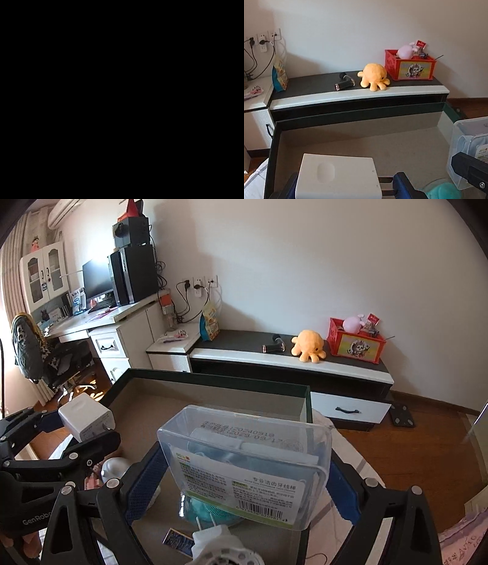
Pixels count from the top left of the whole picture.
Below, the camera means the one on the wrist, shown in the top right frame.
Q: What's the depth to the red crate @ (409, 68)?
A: 114.1 centimetres
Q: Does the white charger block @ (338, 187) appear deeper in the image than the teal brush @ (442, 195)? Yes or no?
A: No
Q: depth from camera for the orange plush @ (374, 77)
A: 102.3 centimetres
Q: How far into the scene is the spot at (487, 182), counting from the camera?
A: 8.3 centimetres
